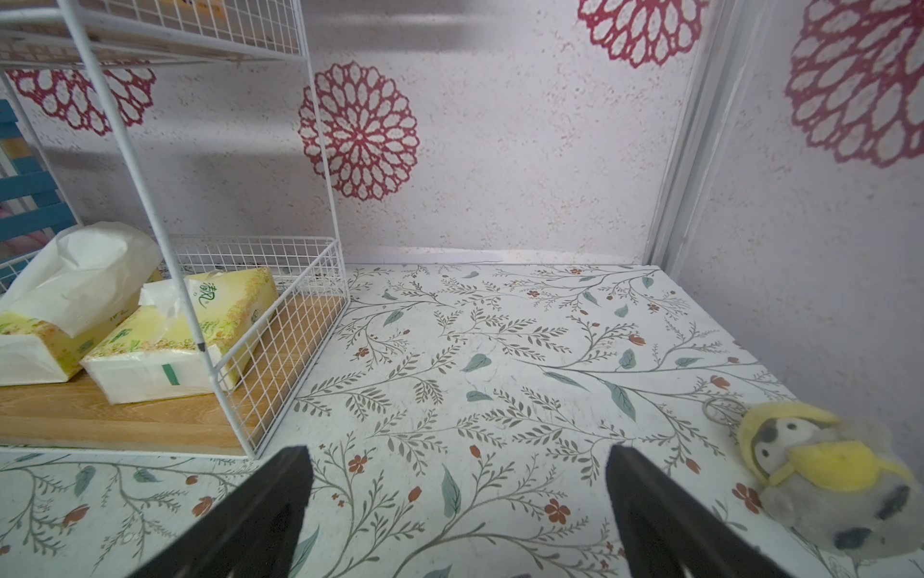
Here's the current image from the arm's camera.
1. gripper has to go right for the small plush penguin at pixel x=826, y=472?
yes
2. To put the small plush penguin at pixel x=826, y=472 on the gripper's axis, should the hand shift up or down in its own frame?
down
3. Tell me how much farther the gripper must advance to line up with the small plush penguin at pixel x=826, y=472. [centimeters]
5.3
